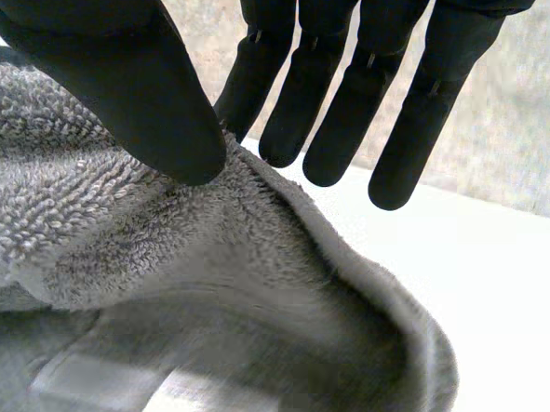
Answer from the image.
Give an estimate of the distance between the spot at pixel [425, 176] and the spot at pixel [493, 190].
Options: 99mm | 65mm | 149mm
99mm
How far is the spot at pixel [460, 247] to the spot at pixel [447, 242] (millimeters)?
13mm
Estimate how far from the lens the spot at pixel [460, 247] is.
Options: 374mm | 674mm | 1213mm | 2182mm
374mm
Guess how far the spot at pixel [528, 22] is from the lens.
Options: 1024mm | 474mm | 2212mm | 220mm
474mm
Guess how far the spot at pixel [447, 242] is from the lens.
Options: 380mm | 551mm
380mm
